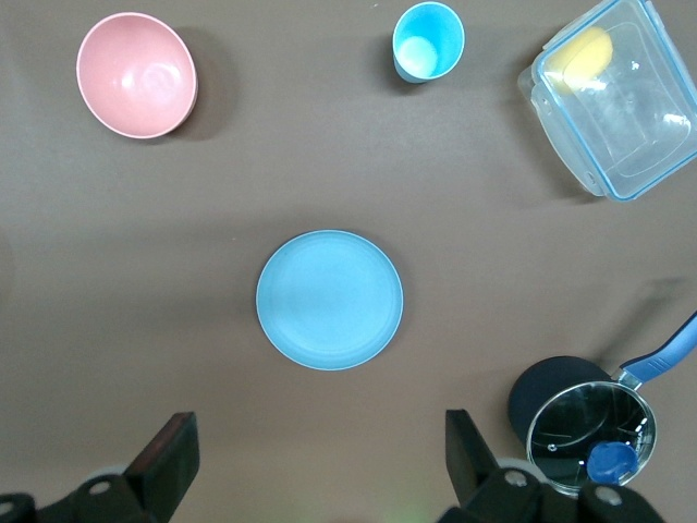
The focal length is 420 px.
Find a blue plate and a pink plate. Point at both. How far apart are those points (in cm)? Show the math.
Blue plate: pixel (330, 299), depth ≈ 59.5 cm
Pink plate: pixel (136, 73), depth ≈ 52.5 cm
Difference in the image plane ≈ 37.6 cm
Depth difference = 59.5 − 52.5 = 7.0 cm
Distance = √(difference in the image plane² + depth difference²) = √(37.6² + 7.0²) = 38.2 cm
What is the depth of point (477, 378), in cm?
62.3
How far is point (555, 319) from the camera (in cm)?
60.2
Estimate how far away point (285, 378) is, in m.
0.626
